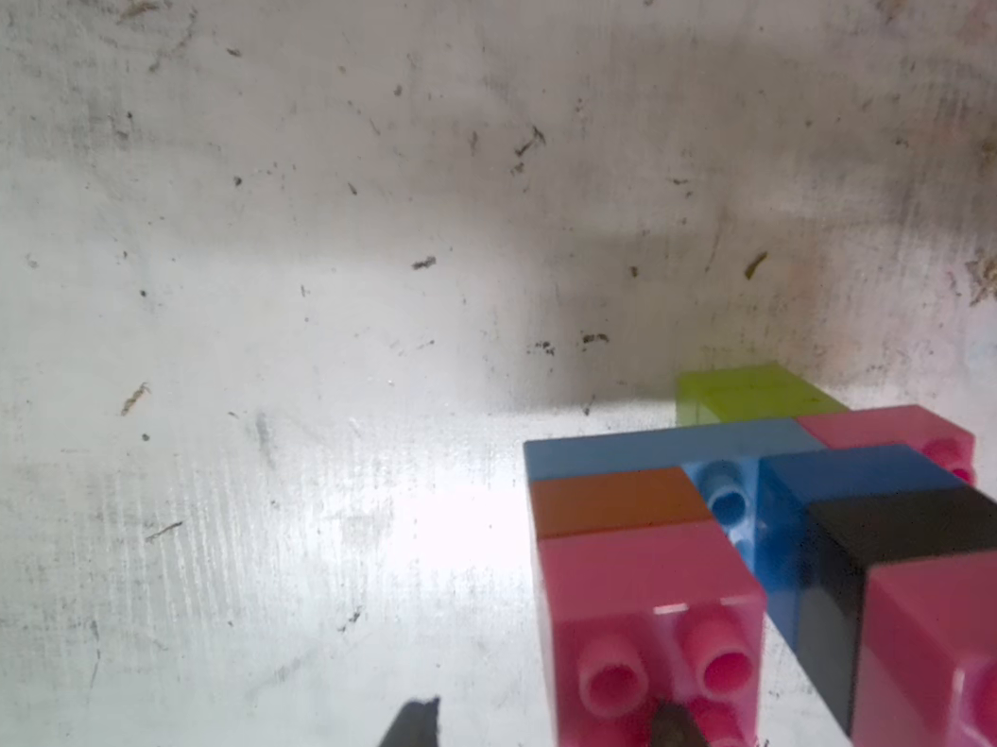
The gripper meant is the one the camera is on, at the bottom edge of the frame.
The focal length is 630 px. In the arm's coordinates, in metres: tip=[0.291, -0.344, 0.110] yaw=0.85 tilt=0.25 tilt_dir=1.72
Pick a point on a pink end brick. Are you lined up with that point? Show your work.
Pink end brick: at (649, 599)
Where the gripper would land: (543, 736)
Gap right in the picture ≈ 0.016 m
Gap up in the picture ≈ 0.022 m
Picture right, in the arm's axes = (cos(yaw), sin(yaw)) = (cos(0.85), sin(0.85)) = (0.660, 0.751)
Picture up, in the arm's axes = (-sin(yaw), cos(yaw)) = (-0.751, 0.660)
Move = gap right × picture right + gap up × picture up = 0.016 × (0.660, 0.751) + 0.022 × (-0.751, 0.660) = (-0.006, 0.027) m
Target = tip + move = (0.291, -0.344) + (-0.006, 0.027) = (0.285, -0.317) m
Length of the move = √((-0.006)² + 0.027²) = 0.028 m
Lined up (within 0.02 m)? 0.028 ≥ 0.02, so no
